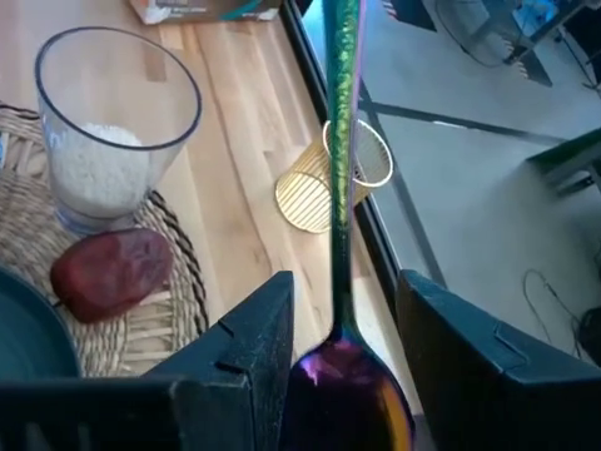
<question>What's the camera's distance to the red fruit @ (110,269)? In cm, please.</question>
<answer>27 centimeters.</answer>
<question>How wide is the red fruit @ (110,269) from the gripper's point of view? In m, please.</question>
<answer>0.05 meters.</answer>
